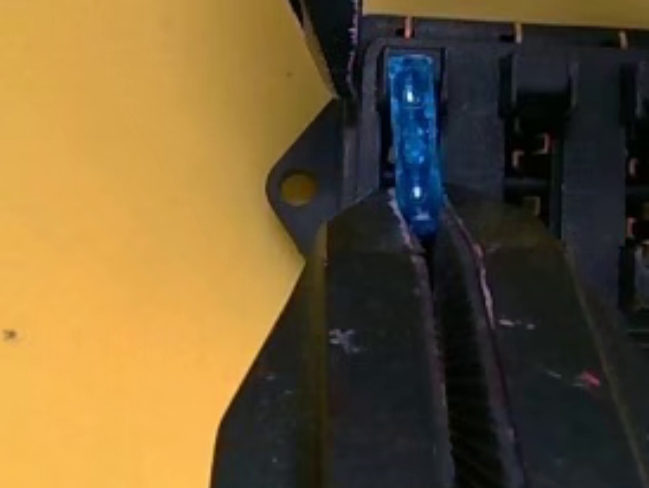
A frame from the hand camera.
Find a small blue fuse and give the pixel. 410,143
